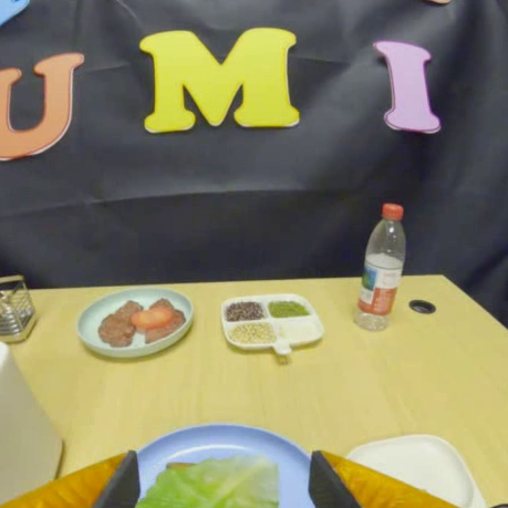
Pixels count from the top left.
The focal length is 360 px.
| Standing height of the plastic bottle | 223 mm |
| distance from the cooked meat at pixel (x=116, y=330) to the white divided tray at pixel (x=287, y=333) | 282 mm |
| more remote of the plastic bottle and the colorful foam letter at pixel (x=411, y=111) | The colorful foam letter |
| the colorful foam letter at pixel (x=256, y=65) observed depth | 638 mm |
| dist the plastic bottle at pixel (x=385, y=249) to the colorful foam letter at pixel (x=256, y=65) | 576 mm |
